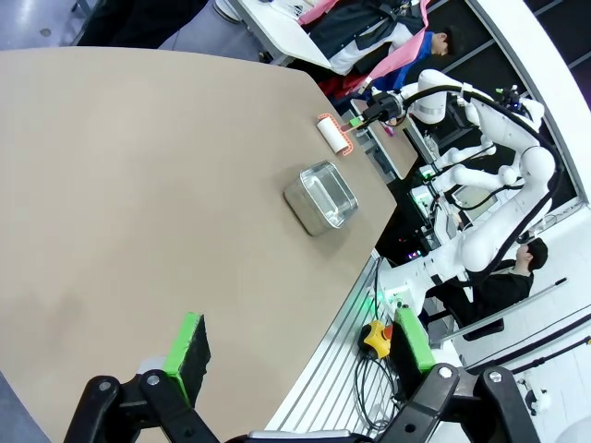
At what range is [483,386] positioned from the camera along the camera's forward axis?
0.304 feet

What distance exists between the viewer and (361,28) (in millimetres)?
1699

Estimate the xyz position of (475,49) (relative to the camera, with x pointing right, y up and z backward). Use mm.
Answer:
(2503, 2466, -3727)

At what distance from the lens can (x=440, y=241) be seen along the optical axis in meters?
2.080

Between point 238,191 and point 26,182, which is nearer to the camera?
point 26,182

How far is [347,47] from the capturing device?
1805 millimetres

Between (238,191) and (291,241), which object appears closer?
(238,191)

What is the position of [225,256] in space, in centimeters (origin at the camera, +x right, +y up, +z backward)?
(-9.4, -4.0, -44.6)

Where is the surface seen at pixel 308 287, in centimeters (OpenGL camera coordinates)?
(2.3, -10.1, -54.9)

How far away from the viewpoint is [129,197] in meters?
0.368

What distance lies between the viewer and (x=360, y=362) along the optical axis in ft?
2.675

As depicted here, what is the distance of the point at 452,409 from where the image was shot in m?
0.098

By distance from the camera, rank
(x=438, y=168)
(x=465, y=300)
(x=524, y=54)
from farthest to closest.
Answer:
(x=524, y=54) > (x=438, y=168) > (x=465, y=300)

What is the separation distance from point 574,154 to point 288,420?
504.0cm

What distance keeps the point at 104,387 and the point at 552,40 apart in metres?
5.216

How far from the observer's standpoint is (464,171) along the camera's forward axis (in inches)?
73.44

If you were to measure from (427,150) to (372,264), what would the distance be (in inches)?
127.57

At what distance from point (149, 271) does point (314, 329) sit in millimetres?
277

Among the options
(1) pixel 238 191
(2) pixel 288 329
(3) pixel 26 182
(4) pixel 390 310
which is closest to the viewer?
(3) pixel 26 182

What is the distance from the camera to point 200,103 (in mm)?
566

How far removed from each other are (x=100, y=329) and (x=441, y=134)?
4.987 m

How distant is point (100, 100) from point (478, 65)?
192.24 inches

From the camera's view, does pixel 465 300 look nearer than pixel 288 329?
No
